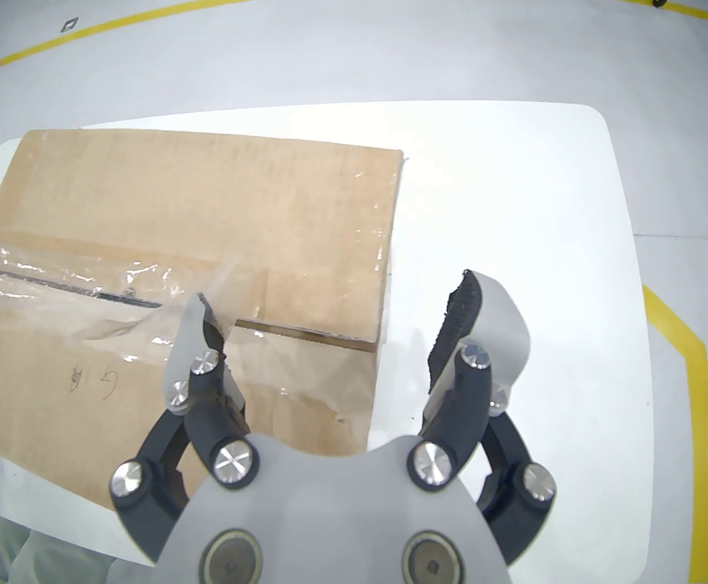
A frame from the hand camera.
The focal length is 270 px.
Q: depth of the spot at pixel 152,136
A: 7.1 inches
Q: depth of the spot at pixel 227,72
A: 47.4 inches
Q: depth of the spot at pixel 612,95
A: 39.6 inches
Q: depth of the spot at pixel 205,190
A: 6.7 inches
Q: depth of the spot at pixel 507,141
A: 13.1 inches
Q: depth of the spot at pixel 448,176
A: 13.0 inches
